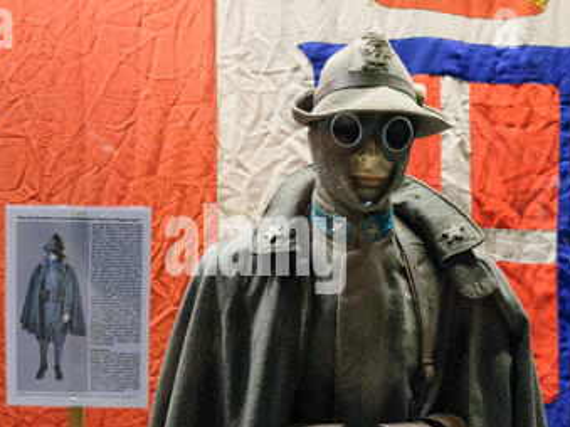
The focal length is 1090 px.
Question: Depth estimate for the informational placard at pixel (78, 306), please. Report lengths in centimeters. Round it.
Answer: Approximately 177cm

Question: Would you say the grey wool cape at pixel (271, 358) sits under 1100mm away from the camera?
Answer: No

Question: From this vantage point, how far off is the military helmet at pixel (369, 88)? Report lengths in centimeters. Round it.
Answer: Approximately 158cm

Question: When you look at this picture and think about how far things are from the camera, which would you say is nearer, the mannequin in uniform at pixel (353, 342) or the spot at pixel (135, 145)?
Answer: The mannequin in uniform at pixel (353, 342)

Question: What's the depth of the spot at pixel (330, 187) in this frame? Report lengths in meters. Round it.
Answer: Approximately 1.60m

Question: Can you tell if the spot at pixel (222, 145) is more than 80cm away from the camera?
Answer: Yes

